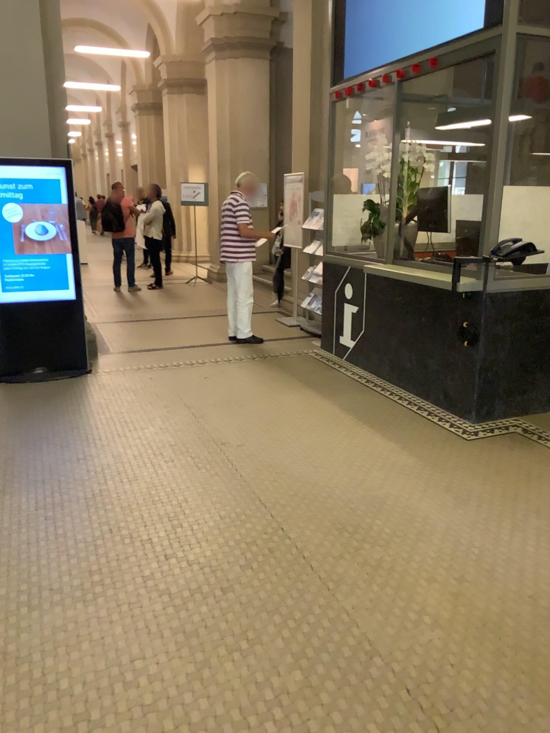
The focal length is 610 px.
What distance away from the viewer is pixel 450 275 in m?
4.05

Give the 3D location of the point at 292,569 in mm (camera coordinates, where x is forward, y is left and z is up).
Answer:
(2537, -67, -859)

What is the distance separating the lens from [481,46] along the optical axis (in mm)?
3861

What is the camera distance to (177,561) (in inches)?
102

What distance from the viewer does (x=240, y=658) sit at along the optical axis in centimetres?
204

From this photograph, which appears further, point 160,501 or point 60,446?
point 60,446

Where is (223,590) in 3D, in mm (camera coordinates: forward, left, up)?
(2404, 209, -894)

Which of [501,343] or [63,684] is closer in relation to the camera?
[63,684]

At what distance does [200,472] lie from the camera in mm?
3439

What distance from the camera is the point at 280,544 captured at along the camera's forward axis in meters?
2.72

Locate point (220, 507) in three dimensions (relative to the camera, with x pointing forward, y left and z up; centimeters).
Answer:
(306, 28, -72)

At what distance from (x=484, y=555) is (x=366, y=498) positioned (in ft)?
2.25

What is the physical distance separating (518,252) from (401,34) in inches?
77.7

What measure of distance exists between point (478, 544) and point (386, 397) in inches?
83.5

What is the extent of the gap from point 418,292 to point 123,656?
11.2ft

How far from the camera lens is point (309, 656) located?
2.06m

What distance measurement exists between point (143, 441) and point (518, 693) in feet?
8.55

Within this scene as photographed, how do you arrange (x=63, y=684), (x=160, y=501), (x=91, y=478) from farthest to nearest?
(x=91, y=478) → (x=160, y=501) → (x=63, y=684)

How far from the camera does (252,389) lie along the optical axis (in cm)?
491

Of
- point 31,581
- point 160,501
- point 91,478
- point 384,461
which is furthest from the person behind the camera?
point 384,461

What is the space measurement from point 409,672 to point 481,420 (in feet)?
8.21

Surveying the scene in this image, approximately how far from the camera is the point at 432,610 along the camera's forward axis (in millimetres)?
2287
